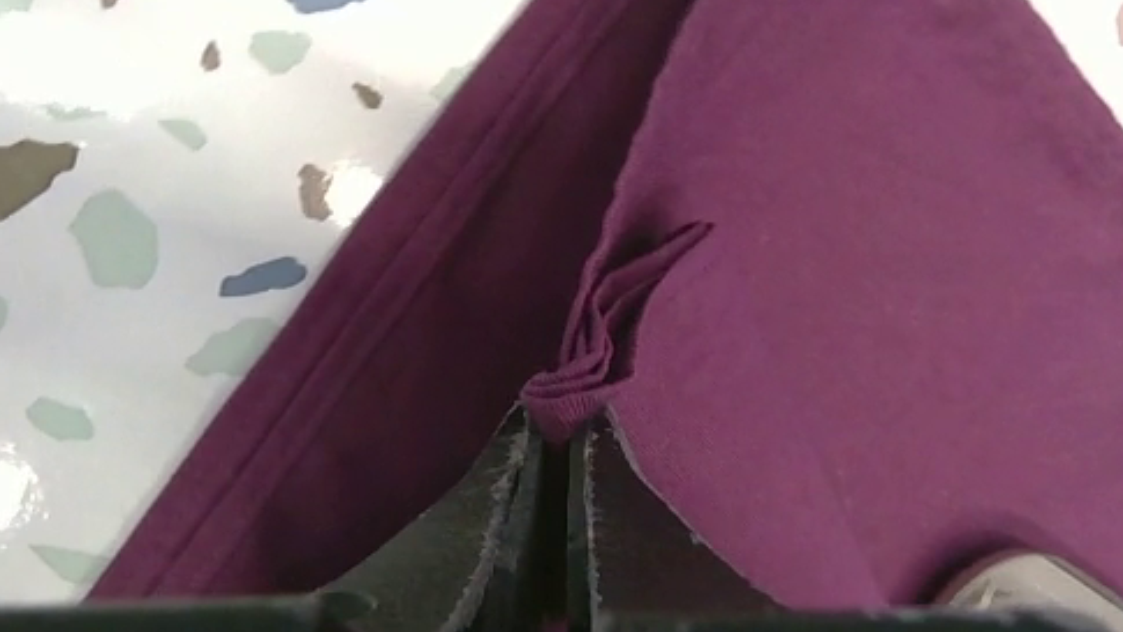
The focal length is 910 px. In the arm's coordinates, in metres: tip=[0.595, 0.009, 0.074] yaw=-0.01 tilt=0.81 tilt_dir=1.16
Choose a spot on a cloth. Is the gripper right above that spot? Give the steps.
Cloth: pixel (779, 184)
Going straight down, the gripper lands at: (497, 357)
Gap right in the picture ≈ 0.072 m
Gap up in the picture ≈ 0.035 m
Picture right, in the arm's axes = (cos(yaw), sin(yaw)) = (cos(-0.01), sin(-0.01)) = (1.000, -0.010)
Picture up, in the arm's axes = (-sin(yaw), cos(yaw)) = (0.010, 1.000)
Move = gap right · picture right + gap up · picture up = 0.072 · (1.000, -0.010) + 0.035 · (0.010, 1.000) = (0.072, 0.034) m
Goal = tip + move = (0.595, 0.009) + (0.072, 0.034) = (0.667, 0.043) m
Length of the move = √(0.072² + 0.034²) = 0.080 m
Lined up (within 0.02 m)? 0.080 ≥ 0.02, so no
